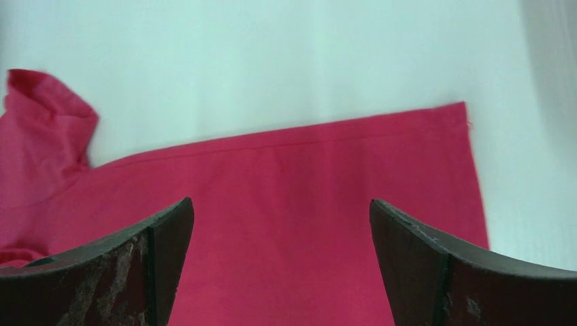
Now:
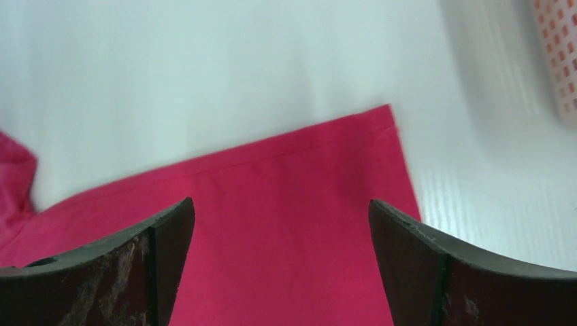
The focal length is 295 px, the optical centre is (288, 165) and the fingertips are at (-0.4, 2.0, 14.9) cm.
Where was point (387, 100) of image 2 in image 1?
[460, 97]
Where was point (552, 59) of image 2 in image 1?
out of view
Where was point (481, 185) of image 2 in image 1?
[553, 190]
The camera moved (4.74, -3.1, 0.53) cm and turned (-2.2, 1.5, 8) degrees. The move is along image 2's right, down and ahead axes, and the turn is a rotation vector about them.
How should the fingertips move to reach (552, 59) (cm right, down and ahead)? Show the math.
In image 1: out of view, so can't triangulate
Depth by eye ~ 20.4 cm
Right of the camera ~ 18.5 cm
Down from the camera ~ -7.4 cm
Offset = (right, down, depth) - fingertips = (18.5, -7.4, 20.4) - (-0.4, 2.0, 14.9) = (18.9, -9.4, 5.5) cm
Between the fingers? no
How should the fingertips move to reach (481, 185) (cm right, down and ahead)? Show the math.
In image 1: (553, 190)
Lens distortion: small
With the camera's turn undone = (553, 190) rotated by (2.2, -1.5, -8) degrees = (539, 143)
Disparity in x = 539 - 481 = 58 px
Pixels from centre = 539 - 288 = 251 px
Depth = (focal length * move right - pixels from centre * move ahead) / disparity = (295 * 4.74 - 251 * 0.53) / 58 = (1398.3 - 133.03) / 58 = 1265.27 / 58 = 21.8 cm
Right of the camera ~ 14.4 cm
Down from the camera ~ 1.5 cm
Offset = (right, down, depth) - fingertips = (14.4, 1.5, 21.8) - (-0.4, 2.0, 14.9) = (14.8, -0.5, 6.9) cm
Between the fingers? no
